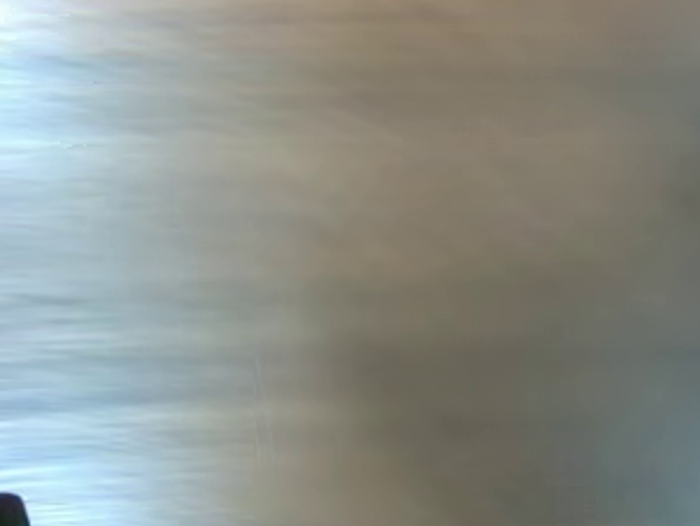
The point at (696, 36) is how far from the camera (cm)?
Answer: Maybe 16.6 cm.
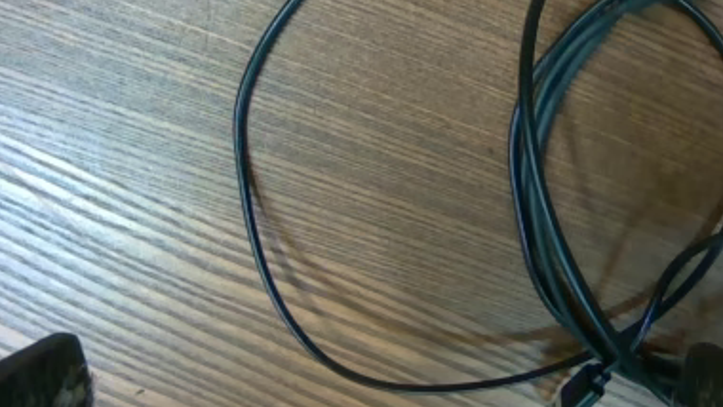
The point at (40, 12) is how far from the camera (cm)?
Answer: Maybe 20.6 cm.
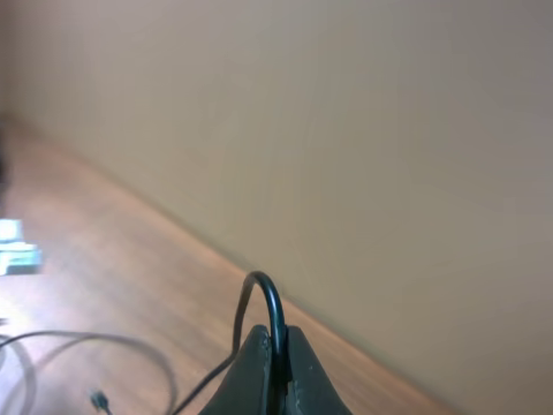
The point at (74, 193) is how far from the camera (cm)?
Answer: Maybe 79.9 cm.
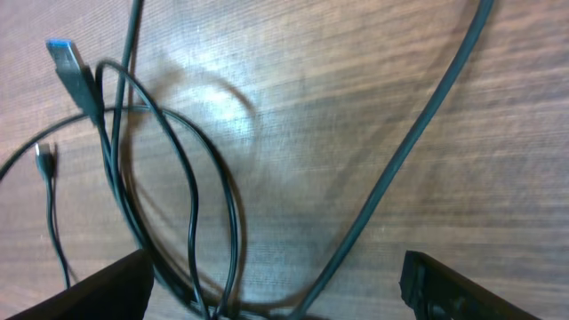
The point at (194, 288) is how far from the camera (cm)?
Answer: Maybe 17.0 cm.
